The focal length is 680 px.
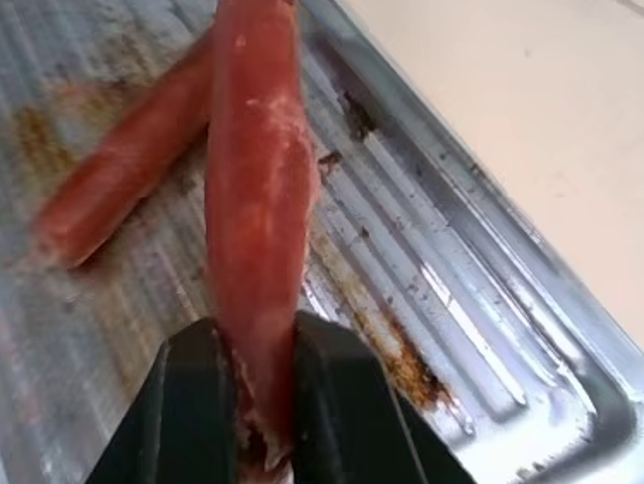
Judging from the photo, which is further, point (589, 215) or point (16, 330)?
point (589, 215)

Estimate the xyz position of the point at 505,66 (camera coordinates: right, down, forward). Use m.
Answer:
(0.050, -0.049, 0.200)

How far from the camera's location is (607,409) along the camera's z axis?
0.458 feet

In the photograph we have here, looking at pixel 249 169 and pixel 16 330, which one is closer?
pixel 249 169

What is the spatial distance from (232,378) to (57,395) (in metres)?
0.061

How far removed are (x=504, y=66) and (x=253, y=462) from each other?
0.148 m

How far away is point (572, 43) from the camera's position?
208mm

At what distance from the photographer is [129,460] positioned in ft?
0.216

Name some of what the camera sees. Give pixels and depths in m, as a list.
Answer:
- tray [541, 383]: 0.141 m

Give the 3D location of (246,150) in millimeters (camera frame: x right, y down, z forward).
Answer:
(-12, -14, 103)

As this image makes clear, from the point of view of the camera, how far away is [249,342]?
87 mm

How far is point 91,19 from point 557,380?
0.151 meters

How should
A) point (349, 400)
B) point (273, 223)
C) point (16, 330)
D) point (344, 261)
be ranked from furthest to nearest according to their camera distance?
point (344, 261)
point (16, 330)
point (273, 223)
point (349, 400)

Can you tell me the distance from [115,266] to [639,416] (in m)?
0.111

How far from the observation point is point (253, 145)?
10.3 centimetres

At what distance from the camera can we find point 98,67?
17.7 centimetres

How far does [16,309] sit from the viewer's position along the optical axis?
0.440ft

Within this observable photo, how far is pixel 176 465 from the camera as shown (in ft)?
0.205
